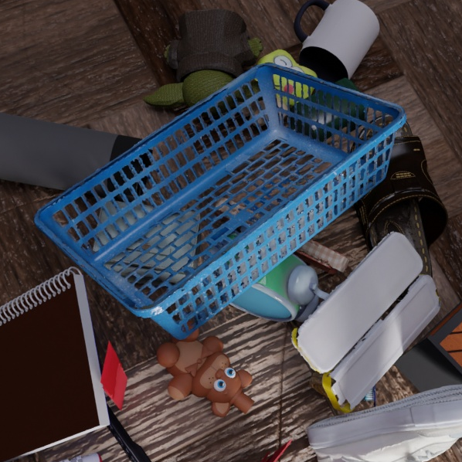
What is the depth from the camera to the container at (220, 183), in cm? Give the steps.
Opposite edges: (108, 293), (373, 96)
Real size parallel to the image plane ≈ 37.2 cm
Apparent size = √((373 − 108)² + (293 − 96)²) = 330 px
Focal length ≈ 710 px
Depth = focal length × real size ÷ apparent size = 710 × 37.2 ÷ 330 = 80.0 cm
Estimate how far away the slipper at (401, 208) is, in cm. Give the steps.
Opposite edges: (422, 144), (423, 273)
Real size parallel to the image plane ≈ 17.0 cm
Apparent size = √((423 − 422)² + (273 − 144)²) = 129 px
Depth = focal length × real size ÷ apparent size = 710 × 17.0 ÷ 129 = 93.6 cm
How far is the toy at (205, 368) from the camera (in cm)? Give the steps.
Opposite edges: (157, 349), (253, 404)
Real size parallel to the image plane ≈ 13.2 cm
Apparent size = √((253 − 157)² + (404 − 349)²) = 111 px
Depth = focal length × real size ÷ apparent size = 710 × 13.2 ÷ 111 = 84.4 cm
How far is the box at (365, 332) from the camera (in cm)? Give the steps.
Opposite edges: (421, 258), (314, 371)
Real size parallel to the image plane ≈ 18.4 cm
Apparent size = √((421 − 314)² + (371 − 258)²) = 156 px
Depth = focal length × real size ÷ apparent size = 710 × 18.4 ÷ 156 = 83.7 cm
